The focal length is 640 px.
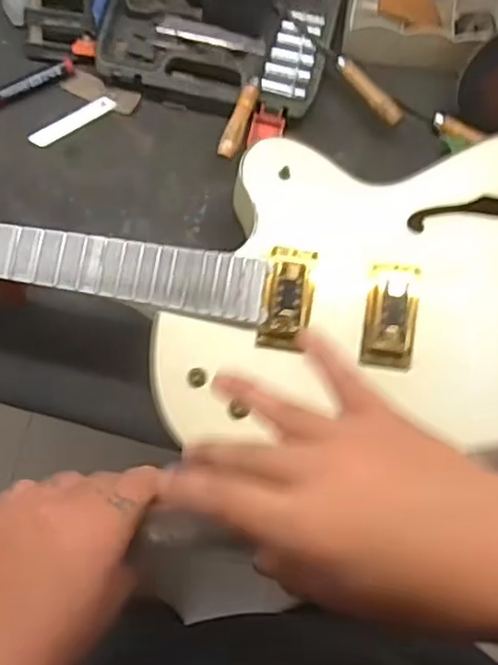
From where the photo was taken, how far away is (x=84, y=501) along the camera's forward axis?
356mm

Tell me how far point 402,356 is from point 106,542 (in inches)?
12.84

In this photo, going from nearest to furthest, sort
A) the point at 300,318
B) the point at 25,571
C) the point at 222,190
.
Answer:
the point at 25,571, the point at 300,318, the point at 222,190

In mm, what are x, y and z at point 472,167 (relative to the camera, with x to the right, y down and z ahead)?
(203, -151, 618)

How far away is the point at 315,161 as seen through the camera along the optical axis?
23.79 inches

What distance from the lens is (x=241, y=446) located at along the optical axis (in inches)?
13.43

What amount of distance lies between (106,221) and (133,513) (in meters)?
0.428

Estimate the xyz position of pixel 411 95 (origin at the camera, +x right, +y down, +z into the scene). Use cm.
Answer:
(17.3, -25.6, 72.4)

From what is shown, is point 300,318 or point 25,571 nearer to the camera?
point 25,571

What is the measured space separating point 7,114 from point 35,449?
68.8cm

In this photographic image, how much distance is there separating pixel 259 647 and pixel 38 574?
0.130 meters

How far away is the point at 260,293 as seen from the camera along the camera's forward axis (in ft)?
1.877

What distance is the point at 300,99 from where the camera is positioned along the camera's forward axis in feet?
2.306

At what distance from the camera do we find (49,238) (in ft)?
1.887

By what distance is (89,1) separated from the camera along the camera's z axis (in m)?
0.699

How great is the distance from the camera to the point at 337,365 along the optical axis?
14.02 inches

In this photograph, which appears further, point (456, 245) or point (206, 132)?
point (206, 132)

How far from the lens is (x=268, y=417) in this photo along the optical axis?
0.341 metres

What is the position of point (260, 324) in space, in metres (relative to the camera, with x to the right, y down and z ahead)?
(0.008, -0.006, 0.569)

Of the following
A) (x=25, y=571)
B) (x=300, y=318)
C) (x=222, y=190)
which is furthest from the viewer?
(x=222, y=190)

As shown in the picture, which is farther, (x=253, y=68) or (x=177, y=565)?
(x=253, y=68)

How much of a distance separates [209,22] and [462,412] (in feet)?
1.655

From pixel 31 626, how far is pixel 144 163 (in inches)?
20.62
